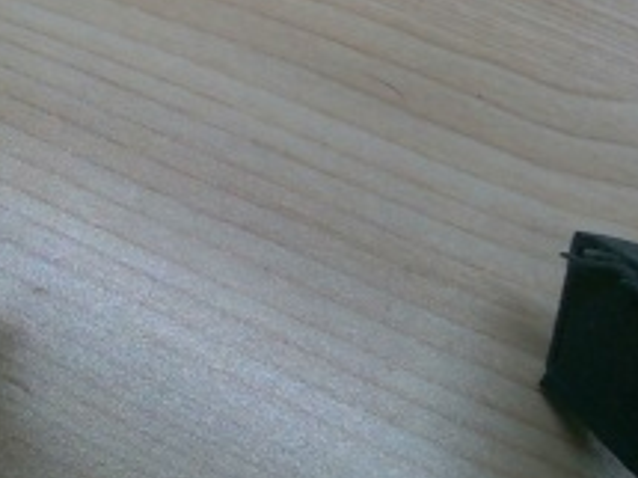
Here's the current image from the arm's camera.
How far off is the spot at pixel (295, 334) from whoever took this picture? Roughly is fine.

10 cm from the camera.

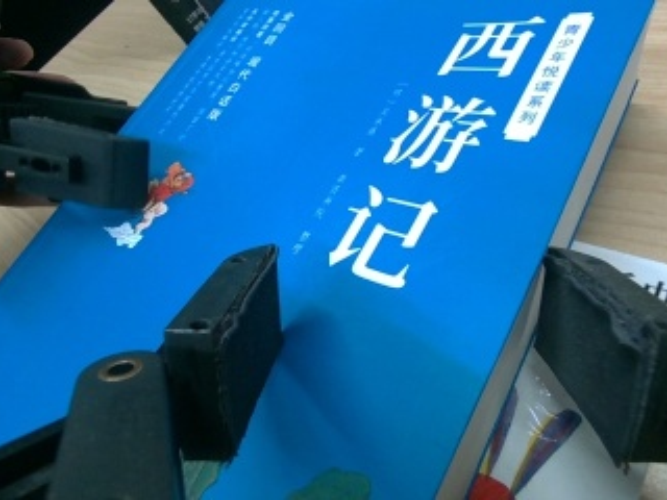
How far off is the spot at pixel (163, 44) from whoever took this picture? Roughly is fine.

36 cm from the camera.

